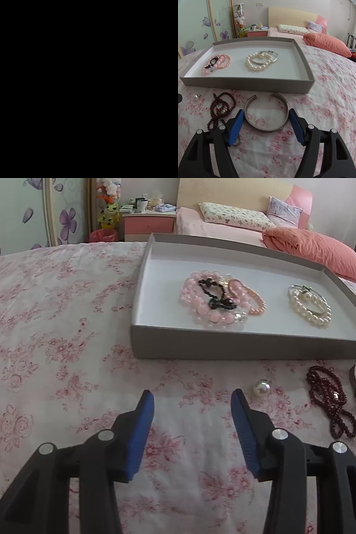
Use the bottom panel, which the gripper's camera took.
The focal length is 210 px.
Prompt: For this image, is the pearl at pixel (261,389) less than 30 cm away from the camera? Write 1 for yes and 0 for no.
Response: 1

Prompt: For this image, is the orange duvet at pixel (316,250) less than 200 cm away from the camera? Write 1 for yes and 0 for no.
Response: 1

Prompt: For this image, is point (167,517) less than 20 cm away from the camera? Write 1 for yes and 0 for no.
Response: 1

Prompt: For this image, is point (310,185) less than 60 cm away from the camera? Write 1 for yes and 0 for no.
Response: 0

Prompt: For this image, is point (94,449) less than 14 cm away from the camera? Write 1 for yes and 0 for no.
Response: 1

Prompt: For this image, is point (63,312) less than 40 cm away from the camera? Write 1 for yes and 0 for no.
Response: 1

